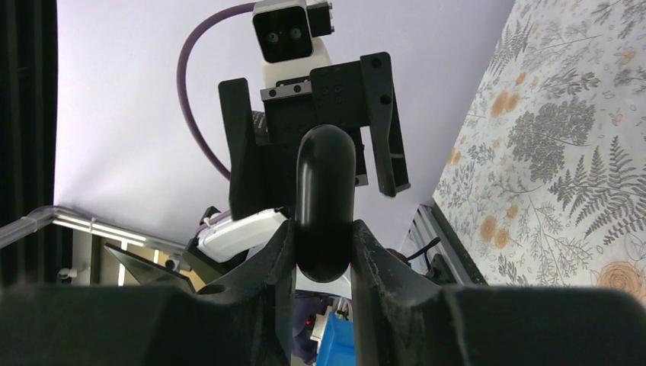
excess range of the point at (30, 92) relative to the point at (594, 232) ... 64.5 inches
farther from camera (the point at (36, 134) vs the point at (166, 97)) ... the point at (36, 134)
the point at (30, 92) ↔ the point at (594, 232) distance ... 105.0 inches
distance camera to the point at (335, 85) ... 9.9 inches
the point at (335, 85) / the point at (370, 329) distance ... 8.2 inches
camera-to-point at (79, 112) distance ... 30.7 inches
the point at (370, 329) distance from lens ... 2.9 inches
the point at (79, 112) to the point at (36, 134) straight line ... 69.6 inches
